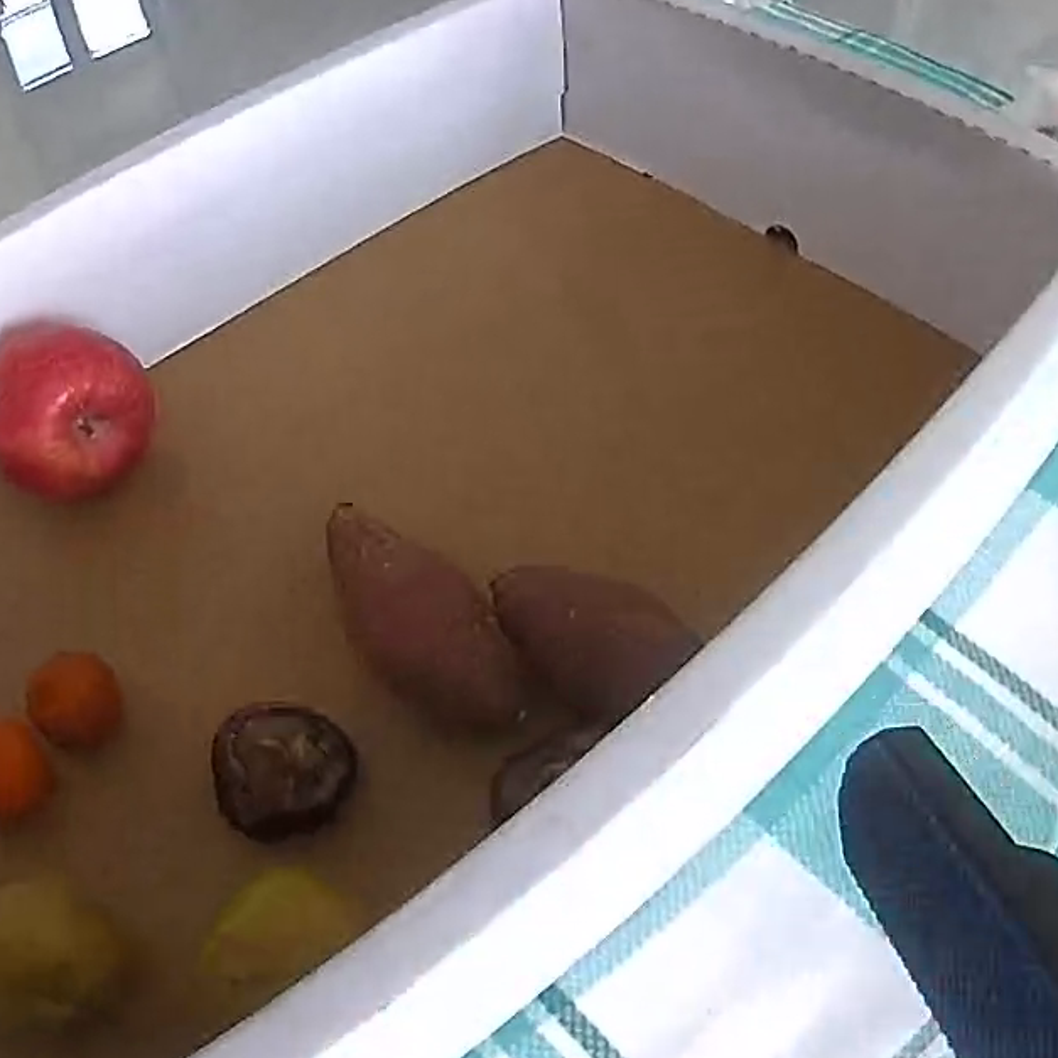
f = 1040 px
### A mislabeled point sits on the sweet potato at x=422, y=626 although it was supposed to mark the orange fruit at x=0, y=755. Is the mistake an offset to the right or left?
Right.

### Pick the item nearer the photo's left edge: the sweet potato or the orange fruit at x=0, y=755?
The orange fruit.

### Is it false that the dark fruit at x=280, y=770 sits left of the photo's centre?
No.

### Which image half, left or right, should the arm drop a lid in so it shares a side with the dark fruit at x=280, y=770?
Left.

